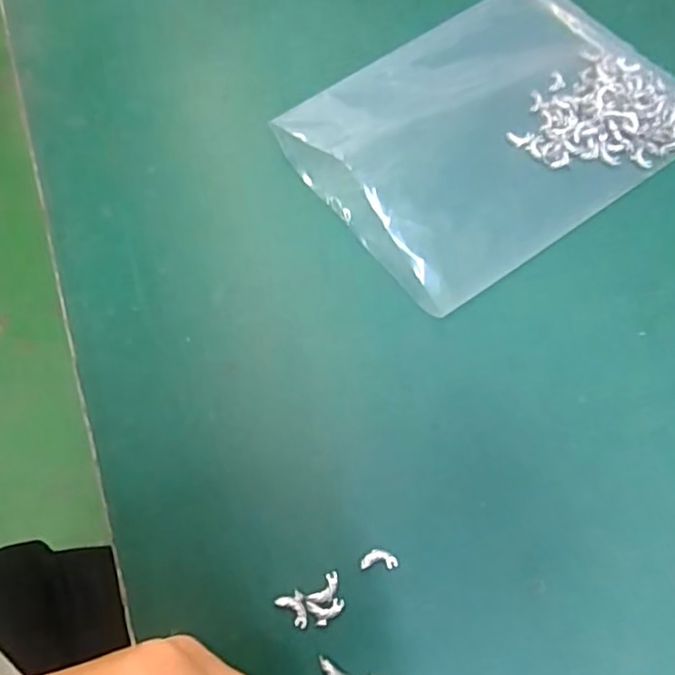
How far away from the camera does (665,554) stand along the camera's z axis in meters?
0.248

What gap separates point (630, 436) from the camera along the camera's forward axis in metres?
0.267

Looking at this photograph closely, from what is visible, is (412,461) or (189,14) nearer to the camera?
(412,461)

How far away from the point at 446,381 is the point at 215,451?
106 millimetres

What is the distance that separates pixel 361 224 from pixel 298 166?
4.9 cm

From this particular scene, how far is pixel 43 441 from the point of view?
1048 mm

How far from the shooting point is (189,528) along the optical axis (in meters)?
0.259

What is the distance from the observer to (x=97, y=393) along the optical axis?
0.284m

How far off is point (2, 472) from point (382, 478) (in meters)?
0.977

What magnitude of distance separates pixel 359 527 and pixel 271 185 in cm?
17.7

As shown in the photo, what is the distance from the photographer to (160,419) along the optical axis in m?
0.279

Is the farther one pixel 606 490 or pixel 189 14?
pixel 189 14

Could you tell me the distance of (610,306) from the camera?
0.287 meters

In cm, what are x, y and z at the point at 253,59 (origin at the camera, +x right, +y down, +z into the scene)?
(-4.9, -16.0, 35.4)

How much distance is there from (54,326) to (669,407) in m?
1.011

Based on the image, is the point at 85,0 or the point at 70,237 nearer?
the point at 70,237

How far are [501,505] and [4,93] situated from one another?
56.57 inches

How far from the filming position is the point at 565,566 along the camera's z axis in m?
0.249

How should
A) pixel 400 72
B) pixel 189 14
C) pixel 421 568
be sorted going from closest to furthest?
1. pixel 421 568
2. pixel 400 72
3. pixel 189 14

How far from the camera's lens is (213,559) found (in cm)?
25.4

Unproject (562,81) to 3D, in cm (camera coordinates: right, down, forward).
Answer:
(12.2, -13.9, 33.1)

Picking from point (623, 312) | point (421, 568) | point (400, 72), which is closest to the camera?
point (421, 568)

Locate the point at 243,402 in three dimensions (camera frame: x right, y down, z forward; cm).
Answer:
(-4.2, 2.9, 28.2)
